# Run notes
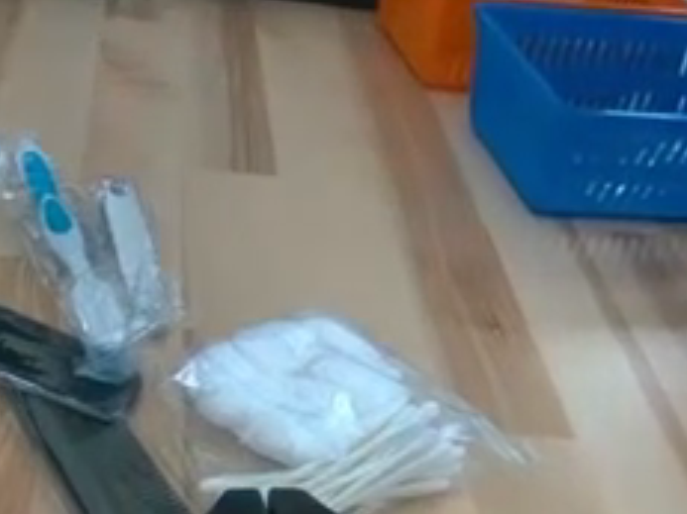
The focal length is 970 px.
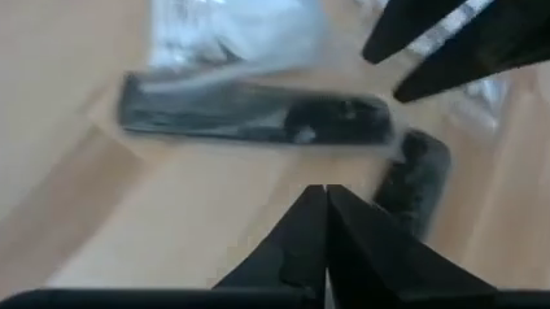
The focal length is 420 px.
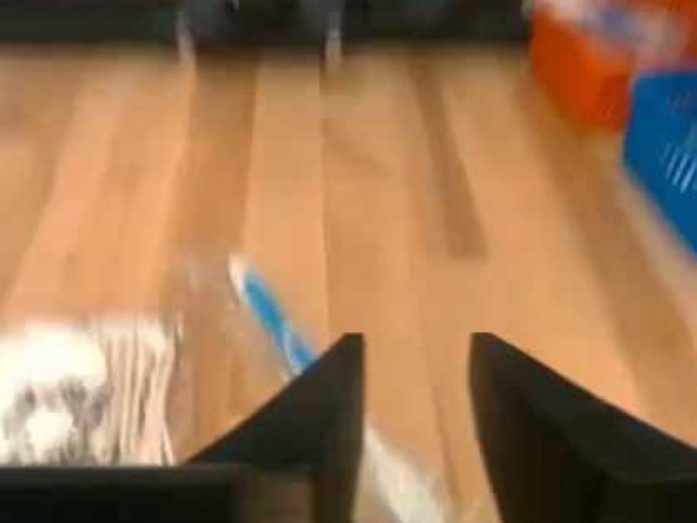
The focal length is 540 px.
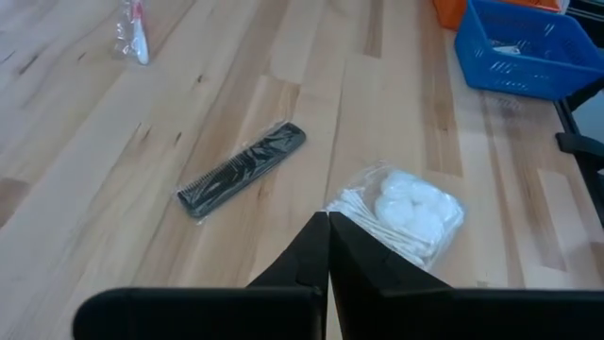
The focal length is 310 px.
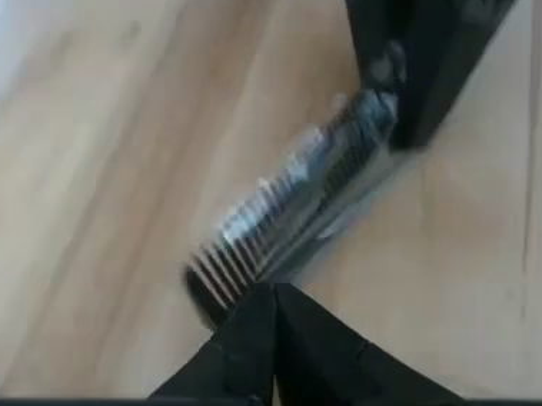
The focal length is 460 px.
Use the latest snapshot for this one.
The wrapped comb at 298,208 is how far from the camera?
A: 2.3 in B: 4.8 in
B: 4.8 in
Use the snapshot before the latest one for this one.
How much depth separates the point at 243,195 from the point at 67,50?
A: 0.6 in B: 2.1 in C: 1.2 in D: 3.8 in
B: 2.1 in
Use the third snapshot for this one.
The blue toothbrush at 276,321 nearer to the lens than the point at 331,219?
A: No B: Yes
B: Yes
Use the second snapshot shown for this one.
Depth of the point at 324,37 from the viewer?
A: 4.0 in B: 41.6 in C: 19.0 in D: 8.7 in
D: 8.7 in
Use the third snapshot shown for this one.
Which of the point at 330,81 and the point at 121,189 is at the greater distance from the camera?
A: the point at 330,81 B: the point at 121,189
A: the point at 330,81
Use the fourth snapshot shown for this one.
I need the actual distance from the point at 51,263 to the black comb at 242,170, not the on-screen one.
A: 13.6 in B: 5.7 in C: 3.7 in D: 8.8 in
B: 5.7 in
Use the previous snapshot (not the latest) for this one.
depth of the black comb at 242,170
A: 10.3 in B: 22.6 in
A: 10.3 in
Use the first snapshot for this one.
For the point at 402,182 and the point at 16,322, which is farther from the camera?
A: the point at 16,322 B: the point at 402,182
B: the point at 402,182
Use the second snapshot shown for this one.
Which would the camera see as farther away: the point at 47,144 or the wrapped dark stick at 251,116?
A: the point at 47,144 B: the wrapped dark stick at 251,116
B: the wrapped dark stick at 251,116
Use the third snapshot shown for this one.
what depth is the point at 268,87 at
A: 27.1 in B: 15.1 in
B: 15.1 in
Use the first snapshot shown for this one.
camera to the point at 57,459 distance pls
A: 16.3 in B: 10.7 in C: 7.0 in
B: 10.7 in
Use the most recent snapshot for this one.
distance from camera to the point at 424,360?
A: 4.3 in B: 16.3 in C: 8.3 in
A: 4.3 in
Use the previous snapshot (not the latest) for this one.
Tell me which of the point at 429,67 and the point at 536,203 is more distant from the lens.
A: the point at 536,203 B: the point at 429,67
B: the point at 429,67
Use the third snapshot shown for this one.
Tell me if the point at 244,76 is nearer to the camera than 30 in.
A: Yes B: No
A: Yes
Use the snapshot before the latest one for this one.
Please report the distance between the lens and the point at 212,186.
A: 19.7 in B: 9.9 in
B: 9.9 in
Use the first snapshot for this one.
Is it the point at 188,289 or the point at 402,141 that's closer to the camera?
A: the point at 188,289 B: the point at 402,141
A: the point at 188,289
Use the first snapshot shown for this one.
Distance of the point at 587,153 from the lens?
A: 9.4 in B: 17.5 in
B: 17.5 in
